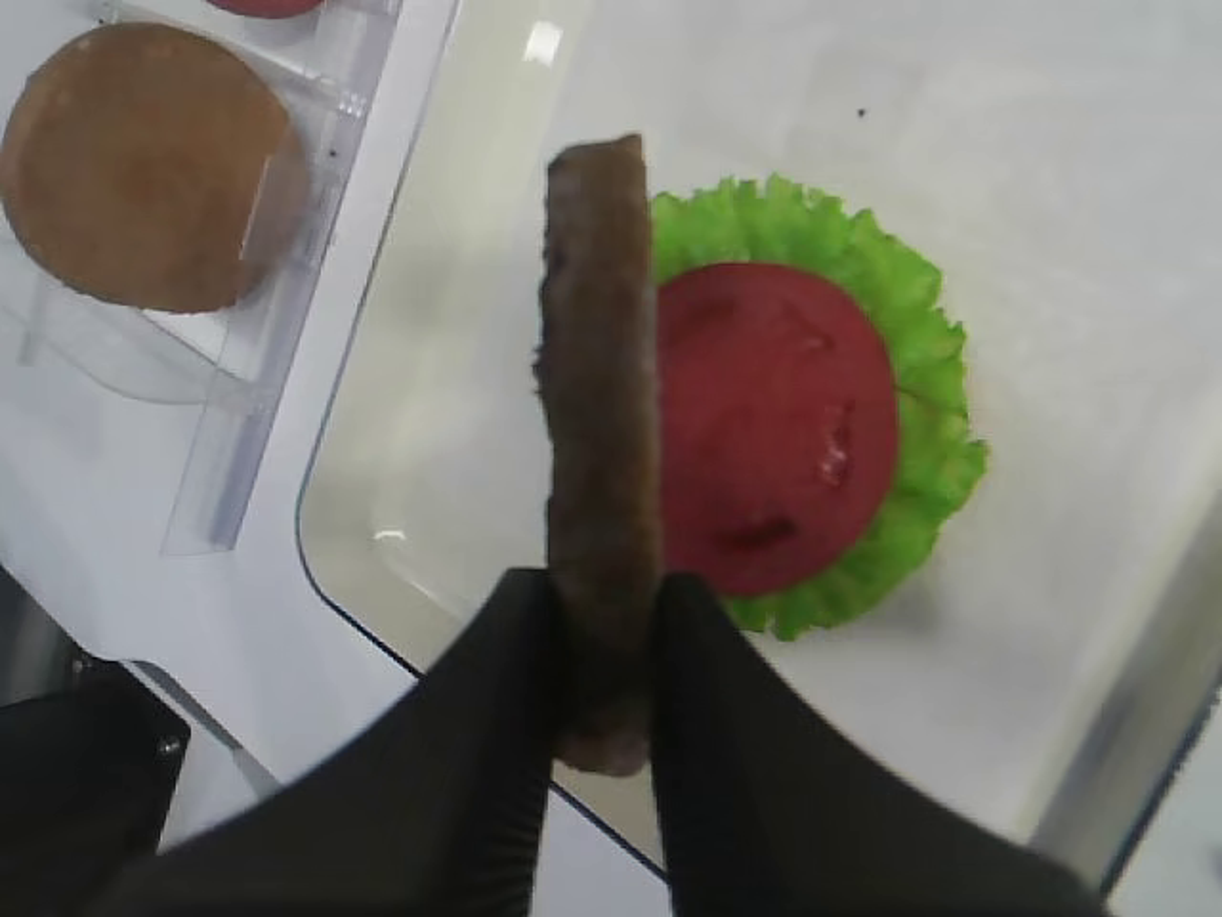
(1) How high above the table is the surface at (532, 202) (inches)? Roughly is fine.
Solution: About 0 in
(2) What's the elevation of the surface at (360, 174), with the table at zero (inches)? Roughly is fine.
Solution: About 0 in
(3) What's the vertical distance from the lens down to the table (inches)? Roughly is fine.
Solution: About 10 in
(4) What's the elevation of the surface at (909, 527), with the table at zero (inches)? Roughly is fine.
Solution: About 1 in
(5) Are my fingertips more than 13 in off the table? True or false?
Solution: False
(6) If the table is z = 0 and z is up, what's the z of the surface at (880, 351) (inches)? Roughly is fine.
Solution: About 1 in
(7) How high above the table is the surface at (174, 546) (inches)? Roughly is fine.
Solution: About 1 in
